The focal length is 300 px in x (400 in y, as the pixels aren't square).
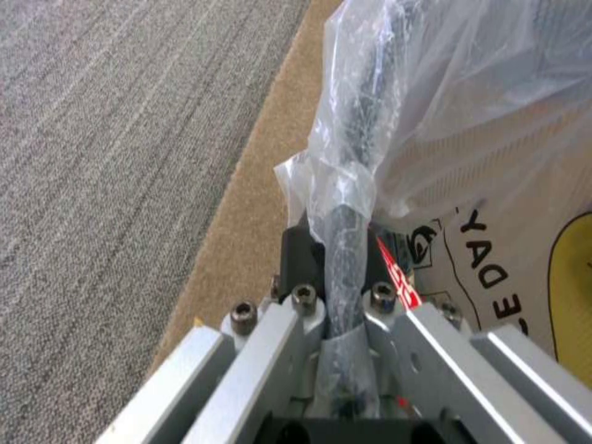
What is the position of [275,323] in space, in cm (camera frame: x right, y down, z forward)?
(-0.6, 2.2, 8.7)

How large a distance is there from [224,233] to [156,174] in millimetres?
123

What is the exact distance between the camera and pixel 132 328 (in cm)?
34.8

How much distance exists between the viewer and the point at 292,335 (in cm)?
8.7

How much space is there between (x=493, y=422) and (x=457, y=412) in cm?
1.1

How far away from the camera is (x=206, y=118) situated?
1.588 ft

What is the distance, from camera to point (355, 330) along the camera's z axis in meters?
0.103

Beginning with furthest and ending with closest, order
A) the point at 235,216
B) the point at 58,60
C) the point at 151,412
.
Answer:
the point at 58,60 → the point at 235,216 → the point at 151,412

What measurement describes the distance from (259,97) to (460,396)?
19.68 inches

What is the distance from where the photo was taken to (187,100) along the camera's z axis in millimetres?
492

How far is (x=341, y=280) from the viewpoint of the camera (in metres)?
0.106

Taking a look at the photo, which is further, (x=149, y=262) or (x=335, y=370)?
(x=149, y=262)

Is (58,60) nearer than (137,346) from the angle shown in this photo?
No

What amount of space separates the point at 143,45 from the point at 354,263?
1.855ft

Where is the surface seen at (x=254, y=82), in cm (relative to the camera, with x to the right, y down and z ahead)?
(-7.1, -18.8, 53.1)

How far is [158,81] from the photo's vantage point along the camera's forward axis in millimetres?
499

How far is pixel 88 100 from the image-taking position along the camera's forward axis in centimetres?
46.1

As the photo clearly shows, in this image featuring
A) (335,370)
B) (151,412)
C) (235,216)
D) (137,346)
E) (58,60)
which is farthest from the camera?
(58,60)

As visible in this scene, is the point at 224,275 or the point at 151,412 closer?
the point at 151,412

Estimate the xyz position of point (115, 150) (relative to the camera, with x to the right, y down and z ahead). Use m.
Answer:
(-0.262, -0.081, 0.434)

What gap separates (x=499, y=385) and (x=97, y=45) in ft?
2.096

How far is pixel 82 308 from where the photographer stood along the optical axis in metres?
0.347
